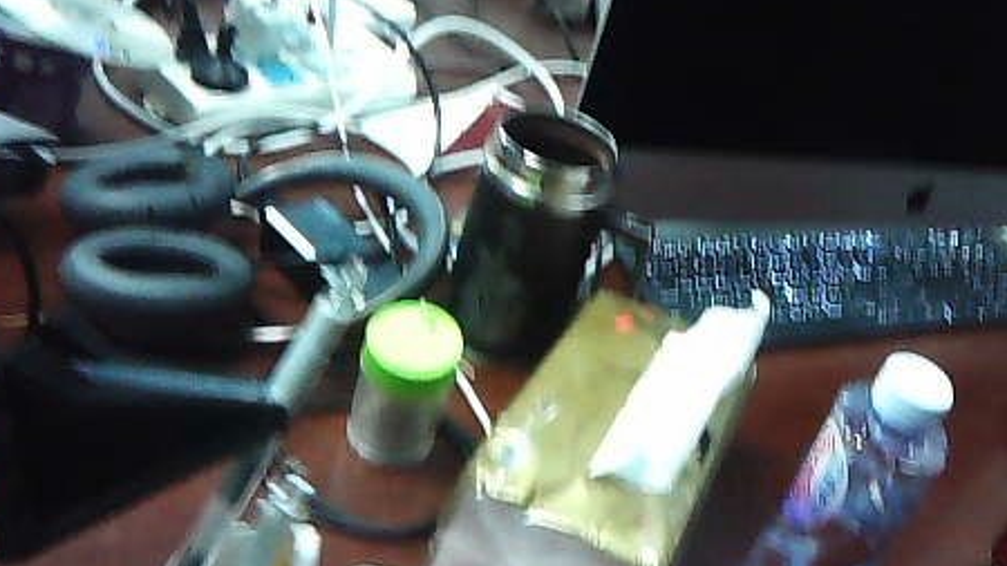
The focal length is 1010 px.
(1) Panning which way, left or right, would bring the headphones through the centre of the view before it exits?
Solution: Left.
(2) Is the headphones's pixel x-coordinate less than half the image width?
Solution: Yes.
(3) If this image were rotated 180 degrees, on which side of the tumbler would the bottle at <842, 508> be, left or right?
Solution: Left.
